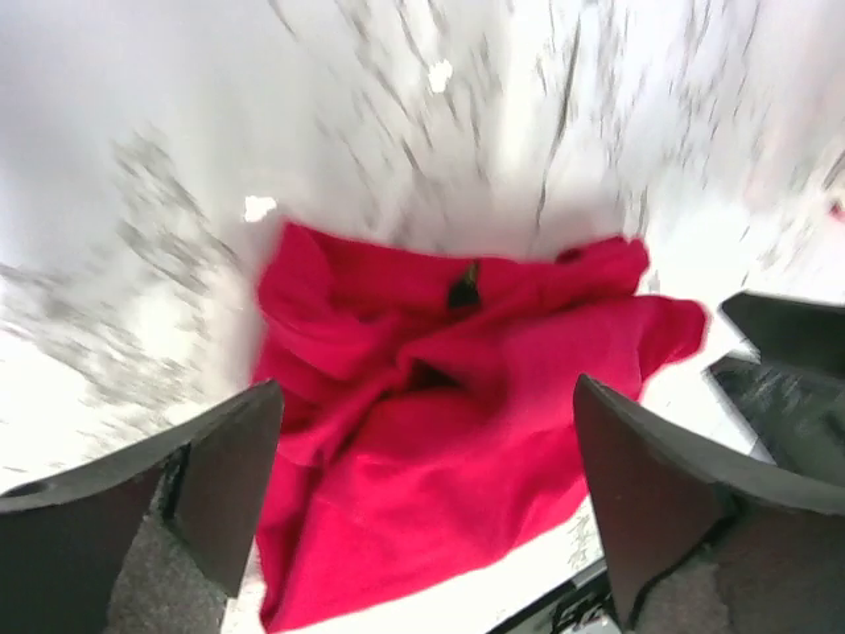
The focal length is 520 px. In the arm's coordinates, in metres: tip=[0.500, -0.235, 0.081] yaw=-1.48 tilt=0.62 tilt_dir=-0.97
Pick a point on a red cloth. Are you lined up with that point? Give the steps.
Red cloth: at (427, 455)
Spot straight below the gripper: (356, 310)
Gap right in the image ≈ 0.014 m
Gap up in the image ≈ -0.060 m
Image right, in the arm's axes = (cos(yaw), sin(yaw)) = (cos(-1.48), sin(-1.48)) = (0.091, -0.996)
Image up, in the arm's axes = (-sin(yaw), cos(yaw)) = (0.996, 0.091)
Move = gap right × image right + gap up × image up = 0.014 × (0.091, -0.996) + (-0.060) × (0.996, 0.091) = (-0.058, -0.019) m
New position = tip + move = (0.500, -0.235) + (-0.058, -0.019) = (0.442, -0.254) m
Length of the move = √((-0.058)² + (-0.019)²) = 0.061 m
Lined up (within 0.02 m)? 0.061 ≥ 0.02, so no
